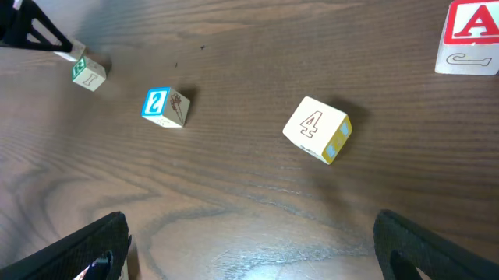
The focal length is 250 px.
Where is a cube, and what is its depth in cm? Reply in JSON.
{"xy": [317, 128], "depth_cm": 15.6}
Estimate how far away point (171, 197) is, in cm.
23.2
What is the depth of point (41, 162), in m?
0.366
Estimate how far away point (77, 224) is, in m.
0.283
